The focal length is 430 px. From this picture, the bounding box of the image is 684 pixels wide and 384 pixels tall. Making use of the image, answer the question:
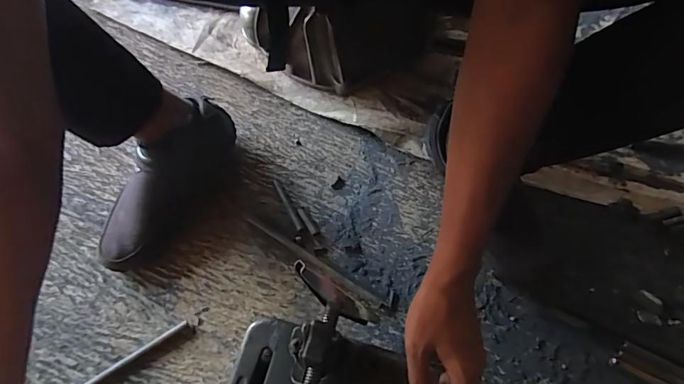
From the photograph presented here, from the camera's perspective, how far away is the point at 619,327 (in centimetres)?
52.0

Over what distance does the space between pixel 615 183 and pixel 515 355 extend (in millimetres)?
283

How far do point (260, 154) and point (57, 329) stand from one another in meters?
0.36

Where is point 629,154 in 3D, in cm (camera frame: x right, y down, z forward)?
(41.3, -5.5, 61.7)

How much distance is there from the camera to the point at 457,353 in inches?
14.82

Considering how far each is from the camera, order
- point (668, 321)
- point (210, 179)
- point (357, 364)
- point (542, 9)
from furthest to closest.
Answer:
point (210, 179)
point (668, 321)
point (357, 364)
point (542, 9)

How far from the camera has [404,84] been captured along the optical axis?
0.70m

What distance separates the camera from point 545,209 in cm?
58.4

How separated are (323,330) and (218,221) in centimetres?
27.3

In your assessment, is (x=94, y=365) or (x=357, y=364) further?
(x=94, y=365)

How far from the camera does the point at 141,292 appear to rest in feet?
1.89

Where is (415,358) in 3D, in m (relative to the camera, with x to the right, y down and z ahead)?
(0.066, 0.150, 0.386)

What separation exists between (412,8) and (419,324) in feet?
1.67

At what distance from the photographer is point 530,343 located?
0.52m

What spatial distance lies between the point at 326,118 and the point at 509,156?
38.4cm

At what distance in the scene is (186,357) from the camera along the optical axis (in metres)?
0.54

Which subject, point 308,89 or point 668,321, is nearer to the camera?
point 668,321

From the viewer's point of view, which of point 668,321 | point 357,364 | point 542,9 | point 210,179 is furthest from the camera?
point 210,179

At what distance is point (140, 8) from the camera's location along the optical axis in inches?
31.85

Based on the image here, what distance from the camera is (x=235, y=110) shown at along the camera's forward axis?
709 millimetres

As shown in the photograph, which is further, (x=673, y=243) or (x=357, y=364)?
(x=673, y=243)

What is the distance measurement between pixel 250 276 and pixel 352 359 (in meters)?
0.19

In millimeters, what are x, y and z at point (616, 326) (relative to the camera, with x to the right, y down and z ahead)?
(333, 164, 520)
